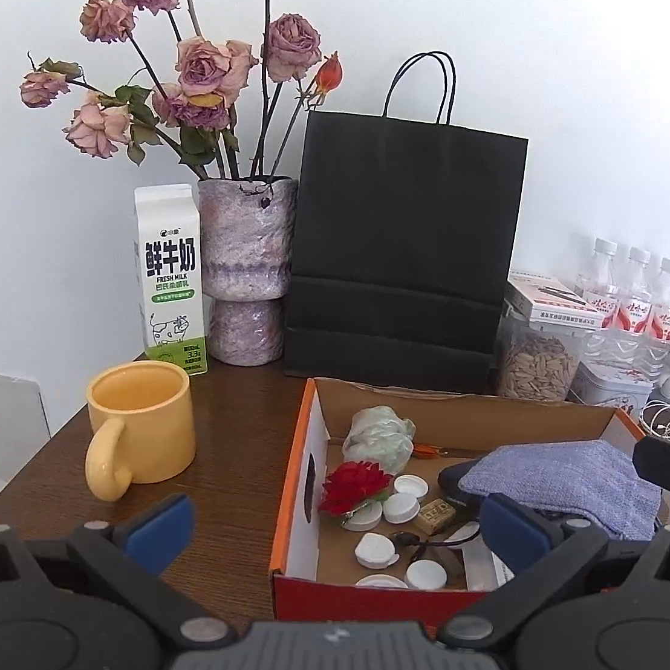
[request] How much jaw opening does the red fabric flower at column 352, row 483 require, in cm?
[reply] 3 centimeters
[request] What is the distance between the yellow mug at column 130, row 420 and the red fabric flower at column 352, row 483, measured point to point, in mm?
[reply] 180 millimeters
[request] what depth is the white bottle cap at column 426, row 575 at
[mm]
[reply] 292 millimeters
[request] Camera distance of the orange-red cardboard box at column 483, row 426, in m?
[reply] 0.43 meters
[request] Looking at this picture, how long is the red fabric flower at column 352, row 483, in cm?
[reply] 5 centimeters
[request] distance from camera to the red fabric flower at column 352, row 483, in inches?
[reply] 13 inches
